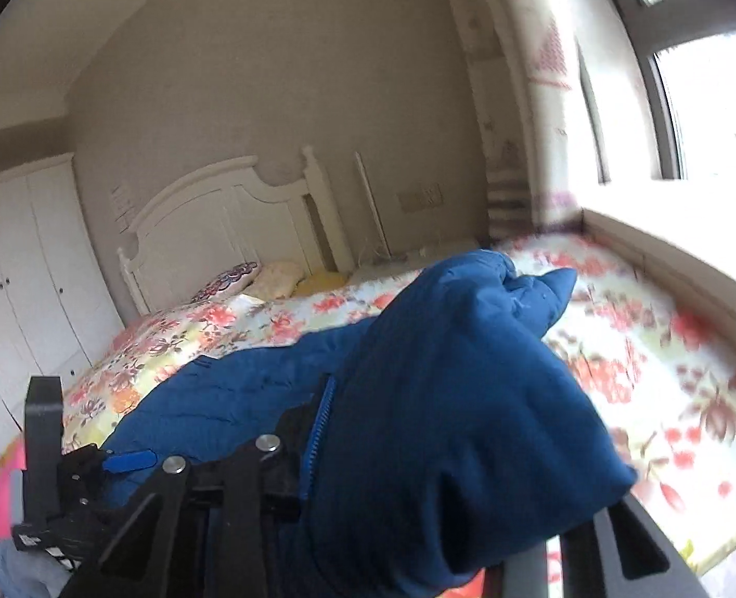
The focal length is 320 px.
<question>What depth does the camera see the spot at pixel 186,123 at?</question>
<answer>1.27 m</answer>
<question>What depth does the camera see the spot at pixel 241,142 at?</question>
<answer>1.27 m</answer>
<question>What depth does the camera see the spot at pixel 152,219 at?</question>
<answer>1.46 m</answer>
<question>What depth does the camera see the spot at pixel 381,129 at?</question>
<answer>1.16 m</answer>
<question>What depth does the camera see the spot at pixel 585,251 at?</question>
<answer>0.46 m</answer>
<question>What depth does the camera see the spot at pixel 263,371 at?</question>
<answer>0.33 m</answer>
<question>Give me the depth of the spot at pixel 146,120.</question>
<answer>1.28 m</answer>
